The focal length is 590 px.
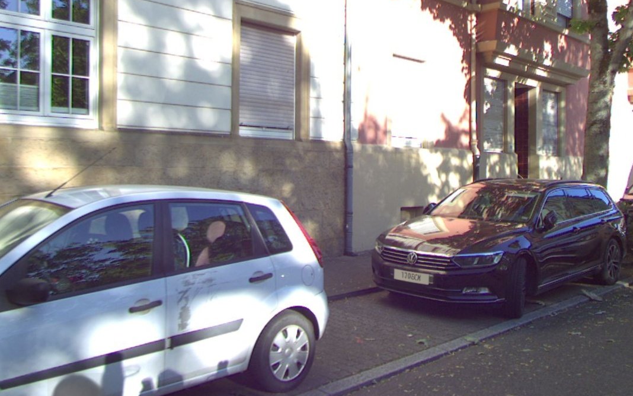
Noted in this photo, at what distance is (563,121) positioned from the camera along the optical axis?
16640 mm

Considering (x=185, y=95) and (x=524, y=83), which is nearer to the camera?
(x=185, y=95)

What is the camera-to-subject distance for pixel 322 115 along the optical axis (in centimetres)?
993

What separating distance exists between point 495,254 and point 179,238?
3.60 meters

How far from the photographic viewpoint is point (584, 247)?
767 centimetres

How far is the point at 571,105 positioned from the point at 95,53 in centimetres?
1389

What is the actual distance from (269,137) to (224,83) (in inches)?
42.8

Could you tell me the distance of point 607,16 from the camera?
1078 centimetres

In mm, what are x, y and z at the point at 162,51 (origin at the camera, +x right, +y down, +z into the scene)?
(-2078, -1897, 7746)

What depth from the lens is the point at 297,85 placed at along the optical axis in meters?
9.64

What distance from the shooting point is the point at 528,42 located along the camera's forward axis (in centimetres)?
1394

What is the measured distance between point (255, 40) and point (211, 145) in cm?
191

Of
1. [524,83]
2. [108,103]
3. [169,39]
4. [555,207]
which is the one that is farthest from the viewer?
[524,83]

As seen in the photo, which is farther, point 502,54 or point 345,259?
point 502,54

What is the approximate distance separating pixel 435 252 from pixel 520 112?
10.6 m

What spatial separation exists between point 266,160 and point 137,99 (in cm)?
224

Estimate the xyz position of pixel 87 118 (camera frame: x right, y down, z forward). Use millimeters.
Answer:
(-2894, -965, 7278)

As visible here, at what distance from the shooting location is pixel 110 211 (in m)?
3.57

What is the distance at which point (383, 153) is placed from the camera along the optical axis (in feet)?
36.0

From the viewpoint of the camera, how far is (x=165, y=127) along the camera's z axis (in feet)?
25.7

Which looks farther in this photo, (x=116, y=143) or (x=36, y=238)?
(x=116, y=143)

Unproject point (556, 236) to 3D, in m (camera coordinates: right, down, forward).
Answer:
(2.89, 0.43, 7.23)

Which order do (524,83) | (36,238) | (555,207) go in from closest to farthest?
(36,238), (555,207), (524,83)
